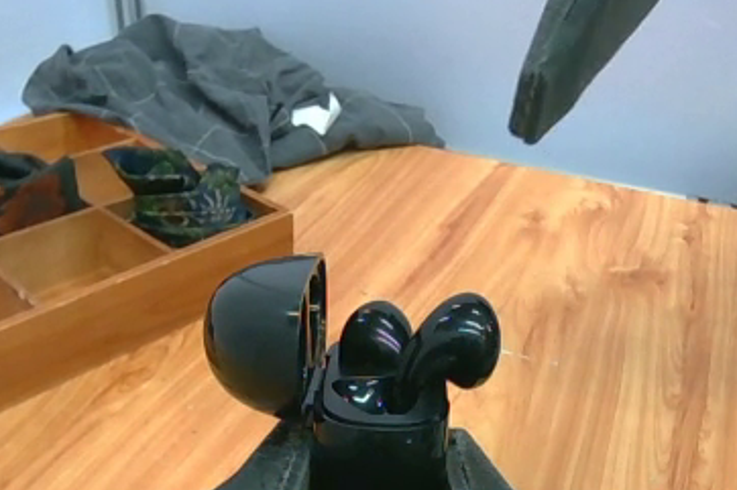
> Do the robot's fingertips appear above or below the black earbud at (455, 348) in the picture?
The robot's fingertips appear below the black earbud at (455, 348) in the picture.
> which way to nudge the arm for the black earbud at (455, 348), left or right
It's right for the black earbud at (455, 348).
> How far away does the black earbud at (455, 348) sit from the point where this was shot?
Approximately 11.6 cm.
